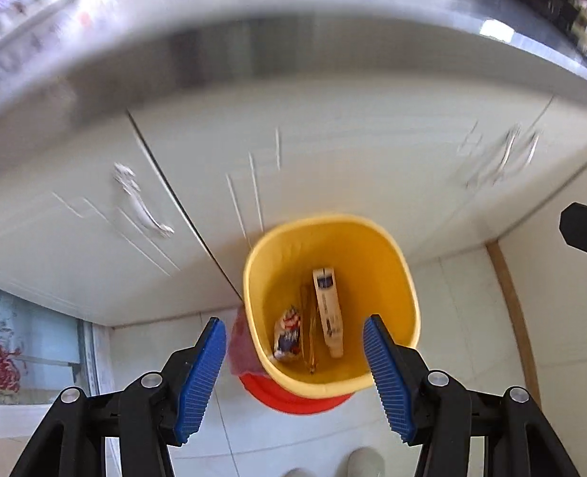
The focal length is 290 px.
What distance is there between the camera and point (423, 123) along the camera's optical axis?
23.5 cm

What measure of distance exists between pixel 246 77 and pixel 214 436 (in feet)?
2.700

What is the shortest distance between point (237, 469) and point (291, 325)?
519mm

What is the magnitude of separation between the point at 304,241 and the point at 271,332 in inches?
7.42

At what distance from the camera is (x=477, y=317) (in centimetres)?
78.9

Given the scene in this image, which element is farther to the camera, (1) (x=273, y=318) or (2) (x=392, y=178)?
(1) (x=273, y=318)

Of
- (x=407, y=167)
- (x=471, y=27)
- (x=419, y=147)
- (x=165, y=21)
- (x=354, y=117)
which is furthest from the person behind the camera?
(x=407, y=167)

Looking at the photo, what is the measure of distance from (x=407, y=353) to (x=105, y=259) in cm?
39.1

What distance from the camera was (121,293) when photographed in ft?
1.555

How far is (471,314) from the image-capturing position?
2.603ft

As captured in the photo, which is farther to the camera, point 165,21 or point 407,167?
point 407,167

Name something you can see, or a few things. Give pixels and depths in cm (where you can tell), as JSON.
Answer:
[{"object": "red basin", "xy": [296, 400]}, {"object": "yellow trash bin", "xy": [397, 268], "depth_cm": 36.7}, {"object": "striped snack packet", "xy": [288, 338], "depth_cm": 46.9}, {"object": "white tube", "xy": [328, 311], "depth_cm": 49.9}]

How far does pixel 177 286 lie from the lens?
1.652 feet

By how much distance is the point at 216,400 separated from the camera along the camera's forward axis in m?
0.687

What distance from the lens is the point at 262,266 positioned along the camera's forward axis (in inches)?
15.75

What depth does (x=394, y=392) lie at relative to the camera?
0.076 meters

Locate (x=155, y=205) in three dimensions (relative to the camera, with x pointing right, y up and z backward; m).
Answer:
(-0.138, 0.034, -0.269)

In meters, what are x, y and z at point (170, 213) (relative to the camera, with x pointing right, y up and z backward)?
(-0.130, 0.027, -0.290)
